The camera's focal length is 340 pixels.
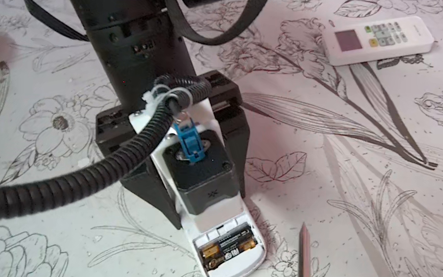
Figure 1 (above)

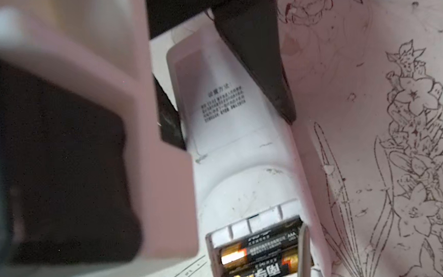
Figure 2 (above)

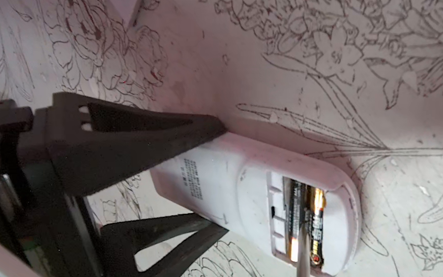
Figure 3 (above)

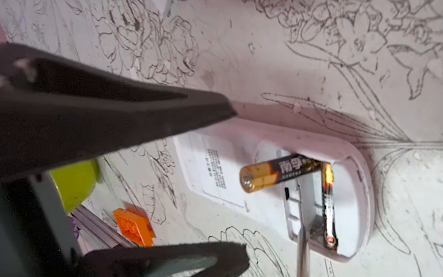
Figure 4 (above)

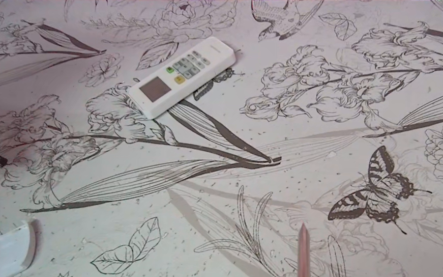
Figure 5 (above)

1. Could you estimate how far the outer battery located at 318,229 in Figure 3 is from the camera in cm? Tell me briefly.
The depth is 15.2 cm.
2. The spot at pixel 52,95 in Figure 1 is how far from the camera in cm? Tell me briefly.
Estimated at 46.6 cm.
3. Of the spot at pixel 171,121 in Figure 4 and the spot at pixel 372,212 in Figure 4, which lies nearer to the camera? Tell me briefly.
The spot at pixel 171,121 in Figure 4, by the look of it.
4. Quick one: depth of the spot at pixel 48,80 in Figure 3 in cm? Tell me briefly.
Roughly 34.0 cm from the viewpoint.
